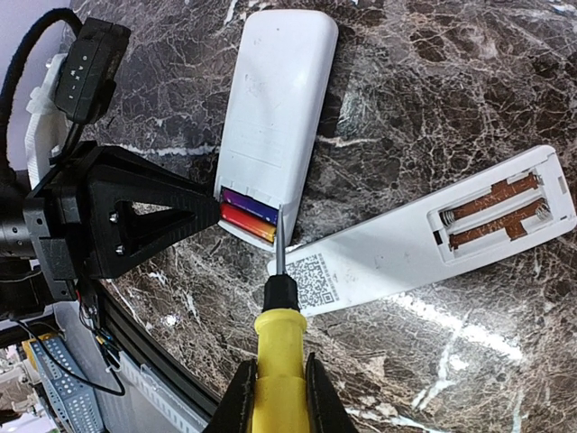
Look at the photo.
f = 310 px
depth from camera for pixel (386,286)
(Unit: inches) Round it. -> 5
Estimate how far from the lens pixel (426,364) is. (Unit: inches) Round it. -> 6
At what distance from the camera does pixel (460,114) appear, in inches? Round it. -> 5
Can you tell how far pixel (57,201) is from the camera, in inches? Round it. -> 5
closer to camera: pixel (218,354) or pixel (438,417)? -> pixel (438,417)
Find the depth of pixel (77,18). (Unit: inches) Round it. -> 4
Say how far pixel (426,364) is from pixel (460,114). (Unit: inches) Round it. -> 5
